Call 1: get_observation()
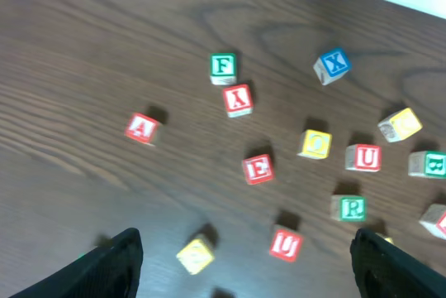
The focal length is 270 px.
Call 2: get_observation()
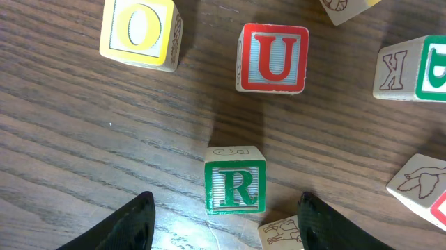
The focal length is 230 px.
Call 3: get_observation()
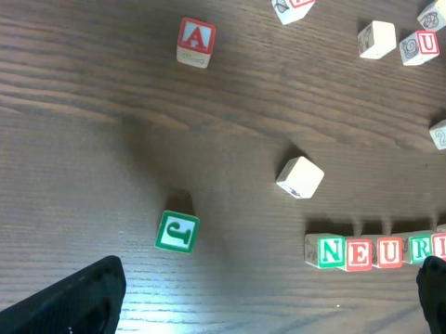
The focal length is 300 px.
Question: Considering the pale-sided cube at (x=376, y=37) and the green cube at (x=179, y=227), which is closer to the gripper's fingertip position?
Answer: the green cube

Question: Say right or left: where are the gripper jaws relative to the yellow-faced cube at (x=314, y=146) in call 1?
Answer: left

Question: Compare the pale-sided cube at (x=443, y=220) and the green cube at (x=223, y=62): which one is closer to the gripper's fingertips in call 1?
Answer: the green cube

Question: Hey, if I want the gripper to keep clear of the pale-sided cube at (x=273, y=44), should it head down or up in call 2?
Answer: down

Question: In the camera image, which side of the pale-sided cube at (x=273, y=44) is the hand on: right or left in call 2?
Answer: left

